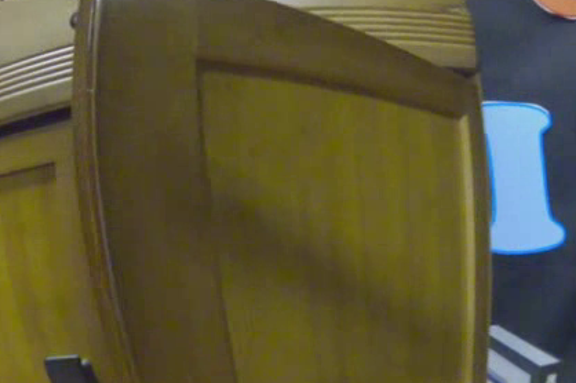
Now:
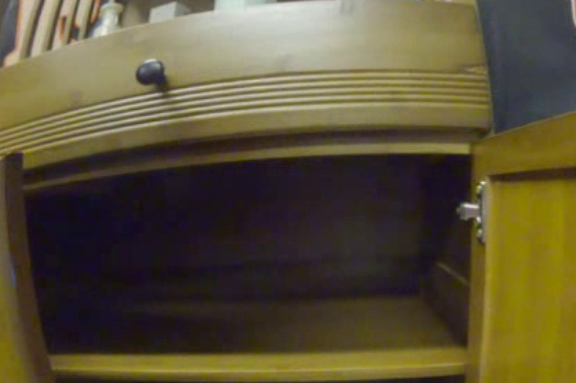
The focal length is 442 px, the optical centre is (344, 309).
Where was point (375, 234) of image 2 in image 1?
hidden
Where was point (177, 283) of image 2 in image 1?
hidden
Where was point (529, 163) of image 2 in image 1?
moved
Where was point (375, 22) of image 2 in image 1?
out of view
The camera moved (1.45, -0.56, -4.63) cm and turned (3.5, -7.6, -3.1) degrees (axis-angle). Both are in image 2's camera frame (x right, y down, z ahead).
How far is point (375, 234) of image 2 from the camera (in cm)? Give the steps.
In image 1: hidden, so can't triangulate
Depth ≈ 60.1 cm
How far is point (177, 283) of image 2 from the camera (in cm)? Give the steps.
In image 1: hidden, so can't triangulate
Depth ≈ 61.9 cm
